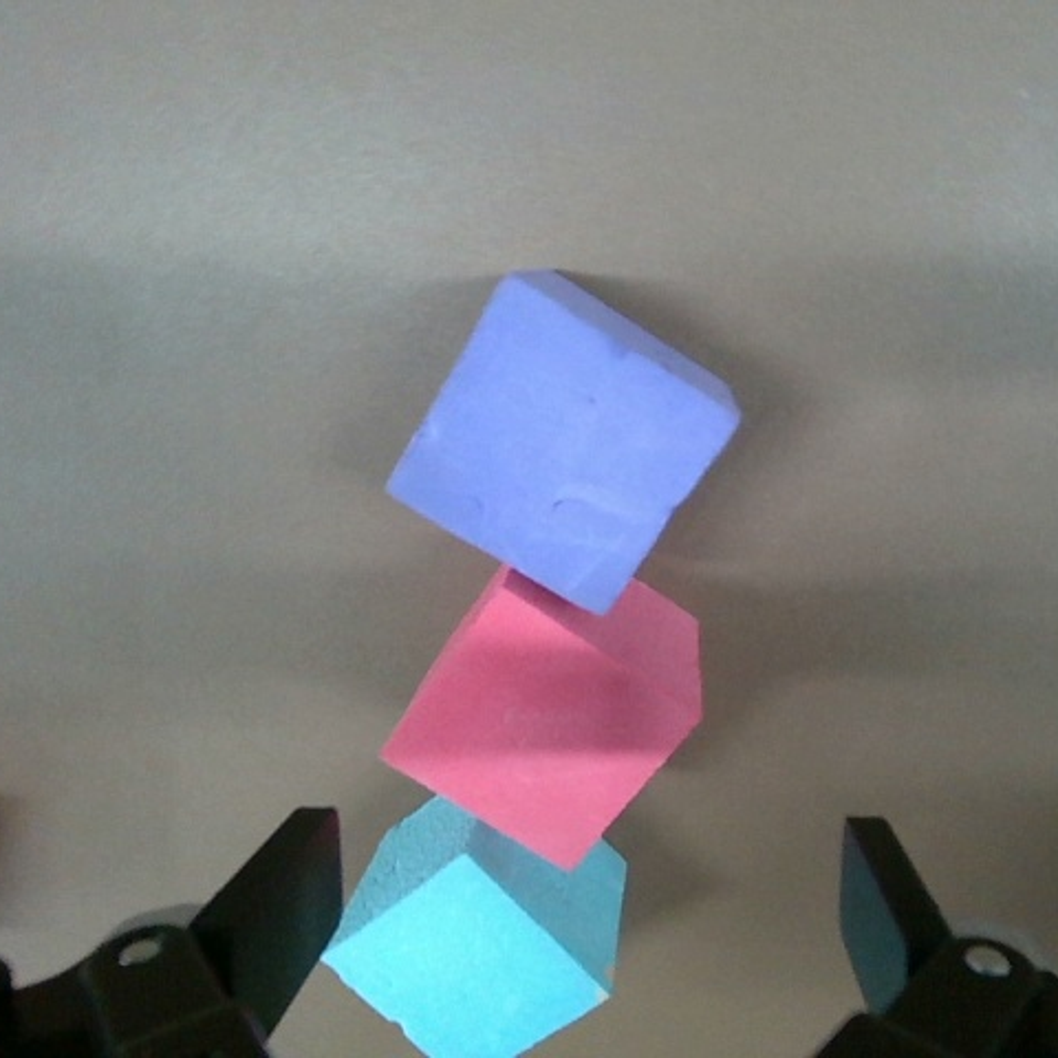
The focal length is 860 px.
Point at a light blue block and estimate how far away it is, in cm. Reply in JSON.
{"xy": [474, 951], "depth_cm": 23.7}
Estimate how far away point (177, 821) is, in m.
0.300
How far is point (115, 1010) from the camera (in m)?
0.093
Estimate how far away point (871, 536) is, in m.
0.255
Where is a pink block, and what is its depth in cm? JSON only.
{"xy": [552, 717], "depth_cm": 21.2}
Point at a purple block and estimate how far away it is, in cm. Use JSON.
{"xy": [563, 468], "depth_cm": 19.5}
